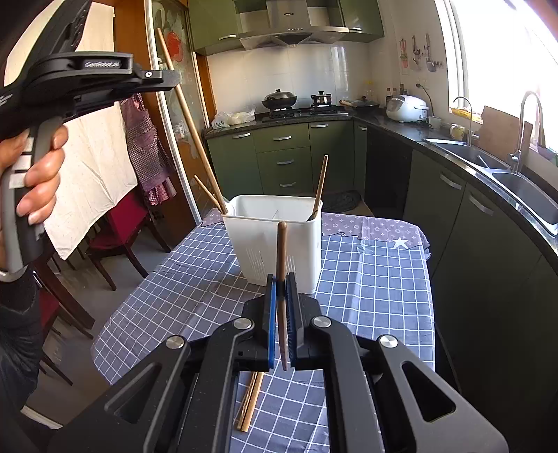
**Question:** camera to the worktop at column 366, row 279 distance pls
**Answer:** About 36.3 centimetres

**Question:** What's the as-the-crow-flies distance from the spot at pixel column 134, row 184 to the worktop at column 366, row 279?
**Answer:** About 138.3 centimetres

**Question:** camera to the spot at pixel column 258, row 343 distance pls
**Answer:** About 7.2 centimetres

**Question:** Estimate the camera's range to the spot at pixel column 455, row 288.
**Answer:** About 64.0 centimetres

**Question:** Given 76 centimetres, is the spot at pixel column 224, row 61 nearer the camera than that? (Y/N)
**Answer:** N

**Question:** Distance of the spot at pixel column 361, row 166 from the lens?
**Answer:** About 166.5 centimetres

